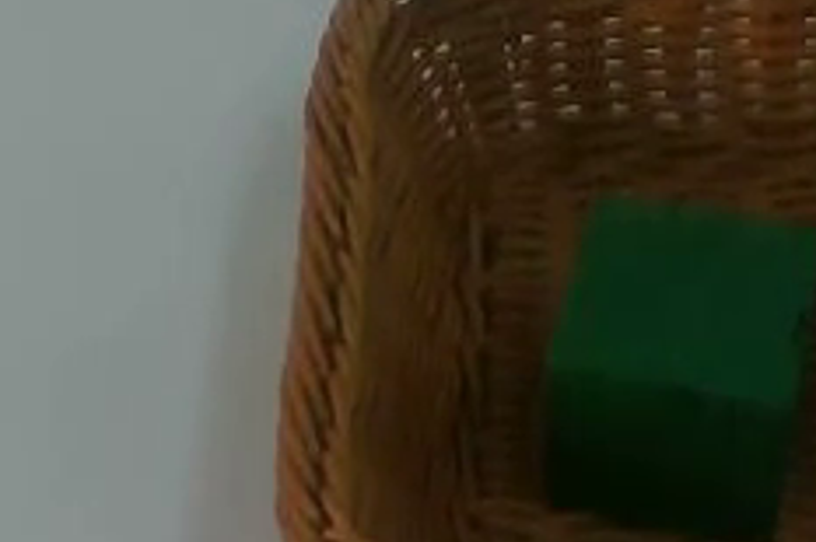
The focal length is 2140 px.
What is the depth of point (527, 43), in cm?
50.7
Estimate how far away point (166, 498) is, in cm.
48.5
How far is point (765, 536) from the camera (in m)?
0.45
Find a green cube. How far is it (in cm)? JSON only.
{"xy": [681, 337], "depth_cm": 42.3}
